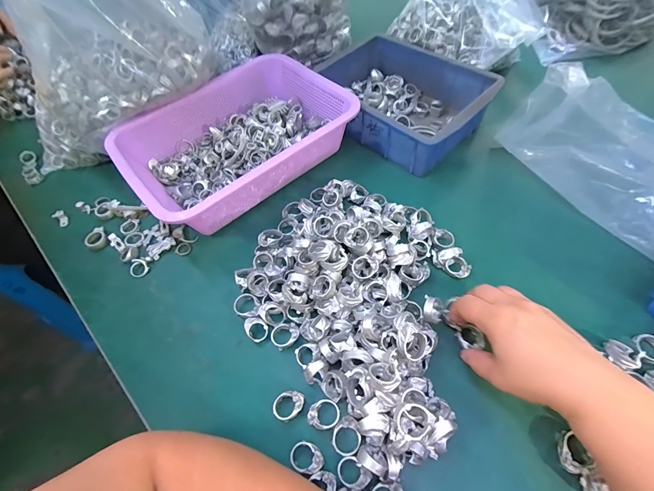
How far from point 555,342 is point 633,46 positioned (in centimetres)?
64.8

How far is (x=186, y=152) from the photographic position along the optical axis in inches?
19.48

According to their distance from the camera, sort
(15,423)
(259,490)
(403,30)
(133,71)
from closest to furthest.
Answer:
(259,490), (133,71), (403,30), (15,423)

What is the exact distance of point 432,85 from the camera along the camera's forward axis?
0.513m

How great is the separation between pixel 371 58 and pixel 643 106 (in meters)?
0.444

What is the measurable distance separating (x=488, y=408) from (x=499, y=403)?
1.1 centimetres

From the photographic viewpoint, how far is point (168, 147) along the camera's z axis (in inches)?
18.64

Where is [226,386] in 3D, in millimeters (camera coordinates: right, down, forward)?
(-105, 147, 331)

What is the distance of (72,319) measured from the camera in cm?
93.4

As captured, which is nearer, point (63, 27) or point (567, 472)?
point (567, 472)

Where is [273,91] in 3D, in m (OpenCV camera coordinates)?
(-0.088, -0.253, 0.523)

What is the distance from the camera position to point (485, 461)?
27.0 cm

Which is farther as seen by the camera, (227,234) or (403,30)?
(403,30)

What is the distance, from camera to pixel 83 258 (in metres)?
0.410

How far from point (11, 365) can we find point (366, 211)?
1459 mm

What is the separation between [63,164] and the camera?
498 millimetres

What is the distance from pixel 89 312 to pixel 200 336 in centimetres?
13.5

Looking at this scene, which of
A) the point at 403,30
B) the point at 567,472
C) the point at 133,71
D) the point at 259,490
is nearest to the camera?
the point at 259,490

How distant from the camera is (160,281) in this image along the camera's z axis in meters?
0.385

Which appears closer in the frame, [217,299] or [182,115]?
[217,299]

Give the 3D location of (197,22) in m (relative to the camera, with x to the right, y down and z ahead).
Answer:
(-0.189, -0.324, 0.462)

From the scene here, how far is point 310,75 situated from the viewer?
0.487 metres

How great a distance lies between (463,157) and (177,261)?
1.386 feet
